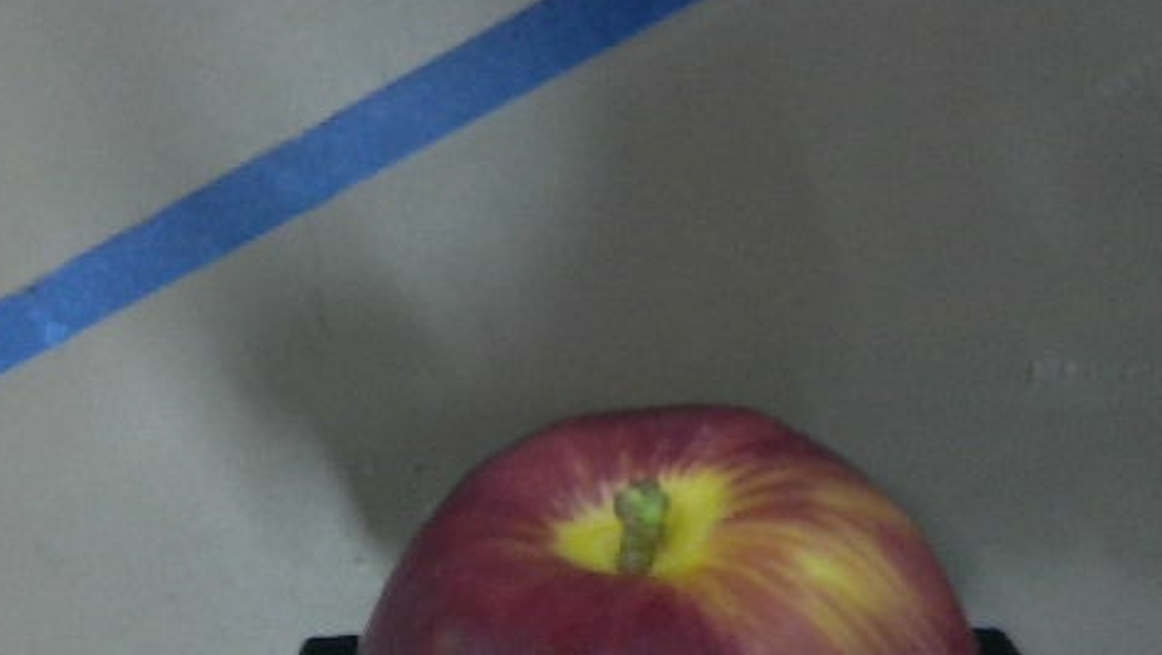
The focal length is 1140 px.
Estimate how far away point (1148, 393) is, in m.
0.16
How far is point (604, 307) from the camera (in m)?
0.17
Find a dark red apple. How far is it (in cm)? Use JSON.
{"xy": [665, 631], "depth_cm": 12.5}
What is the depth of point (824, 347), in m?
0.16
